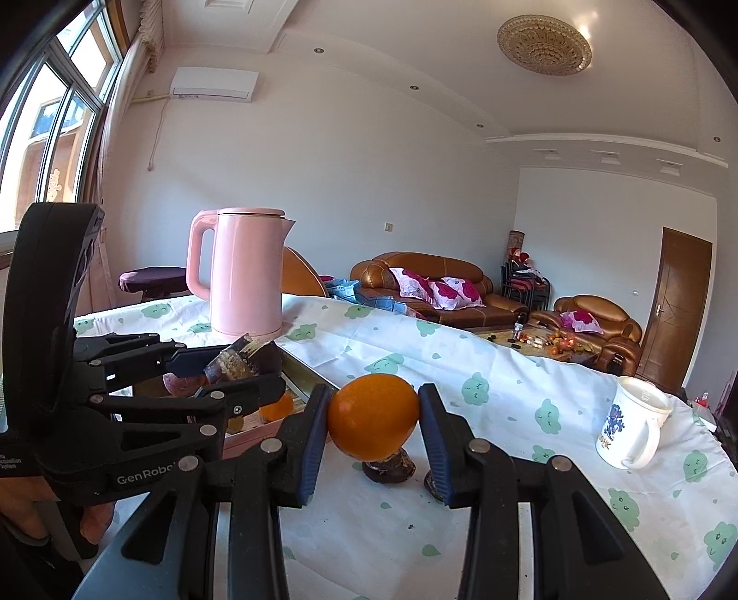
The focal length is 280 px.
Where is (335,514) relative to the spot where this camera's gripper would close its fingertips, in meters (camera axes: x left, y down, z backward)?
(0.030, 0.112, -0.047)

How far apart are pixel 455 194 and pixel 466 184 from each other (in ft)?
0.985

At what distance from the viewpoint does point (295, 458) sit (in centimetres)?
7.1

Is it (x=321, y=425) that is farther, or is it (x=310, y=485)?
(x=321, y=425)

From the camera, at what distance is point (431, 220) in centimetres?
331.5

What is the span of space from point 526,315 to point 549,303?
0.907 m

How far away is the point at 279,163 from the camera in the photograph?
7.325 ft

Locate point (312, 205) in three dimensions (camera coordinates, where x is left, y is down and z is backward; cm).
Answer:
(57.3, -107.7, -253.0)

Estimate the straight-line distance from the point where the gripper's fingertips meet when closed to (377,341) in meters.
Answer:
0.354

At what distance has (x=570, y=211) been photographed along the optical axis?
3.330 m

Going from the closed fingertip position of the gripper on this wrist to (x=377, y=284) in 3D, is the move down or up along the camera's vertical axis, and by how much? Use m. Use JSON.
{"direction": "up", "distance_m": 0.353}

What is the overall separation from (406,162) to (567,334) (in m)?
2.485

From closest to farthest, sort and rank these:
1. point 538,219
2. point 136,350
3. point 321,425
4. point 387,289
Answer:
1. point 321,425
2. point 136,350
3. point 387,289
4. point 538,219

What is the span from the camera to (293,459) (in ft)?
0.233

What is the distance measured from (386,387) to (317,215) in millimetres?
2730

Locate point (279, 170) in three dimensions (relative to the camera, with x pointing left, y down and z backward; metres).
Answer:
(0.860, -1.361, -2.255)

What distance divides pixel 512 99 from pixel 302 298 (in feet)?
11.118

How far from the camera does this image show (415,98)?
266.9 centimetres

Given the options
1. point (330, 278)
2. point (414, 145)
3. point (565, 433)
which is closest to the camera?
point (565, 433)

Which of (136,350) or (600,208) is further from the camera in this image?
(600,208)

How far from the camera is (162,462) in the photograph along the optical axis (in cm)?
6.7

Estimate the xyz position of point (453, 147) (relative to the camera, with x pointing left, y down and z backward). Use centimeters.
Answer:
(-107.7, -226.5, -316.7)

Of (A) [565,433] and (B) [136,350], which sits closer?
(B) [136,350]

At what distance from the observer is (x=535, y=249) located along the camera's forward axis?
12.871 feet

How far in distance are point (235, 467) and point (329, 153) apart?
2.928 metres

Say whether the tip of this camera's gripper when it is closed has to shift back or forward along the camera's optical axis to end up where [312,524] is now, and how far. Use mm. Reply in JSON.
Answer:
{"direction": "forward", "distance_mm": 34}

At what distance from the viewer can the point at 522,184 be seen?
3.994 metres
